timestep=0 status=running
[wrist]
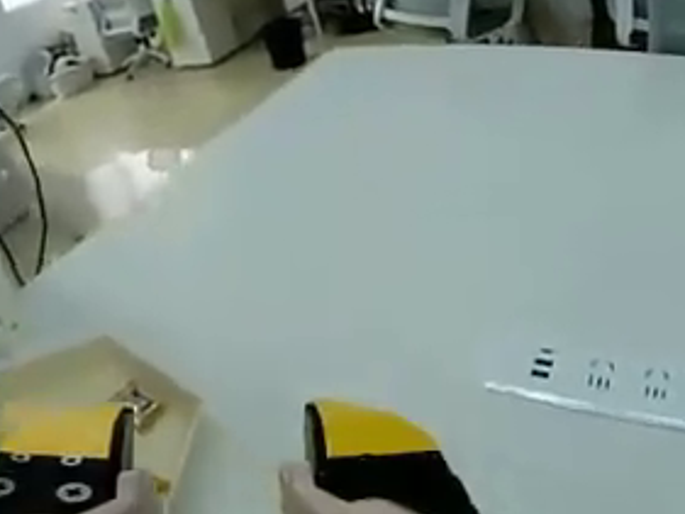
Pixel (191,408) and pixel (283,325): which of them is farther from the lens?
pixel (283,325)
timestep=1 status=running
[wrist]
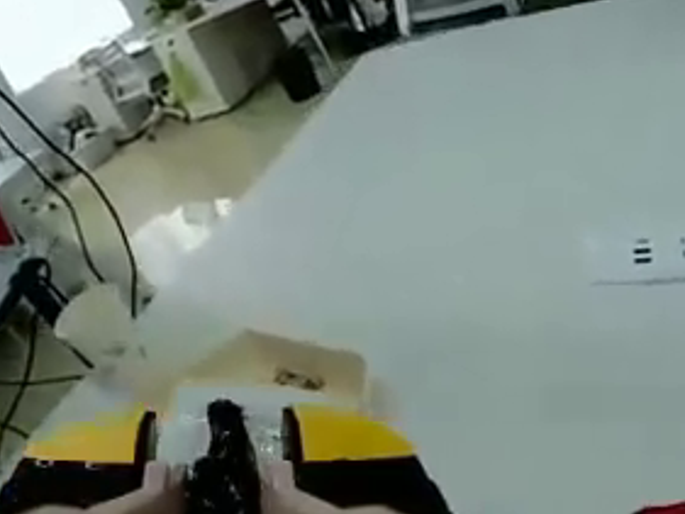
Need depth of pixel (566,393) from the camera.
29.7 cm
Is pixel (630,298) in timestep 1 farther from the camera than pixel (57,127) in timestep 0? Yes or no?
no
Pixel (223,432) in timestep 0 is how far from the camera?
32.7 cm
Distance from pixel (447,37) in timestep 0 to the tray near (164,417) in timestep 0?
176.9 cm
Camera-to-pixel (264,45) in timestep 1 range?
397.7 cm
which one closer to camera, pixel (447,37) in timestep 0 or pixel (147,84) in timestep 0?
pixel (447,37) in timestep 0
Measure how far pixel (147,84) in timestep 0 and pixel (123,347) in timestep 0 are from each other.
373.5 cm
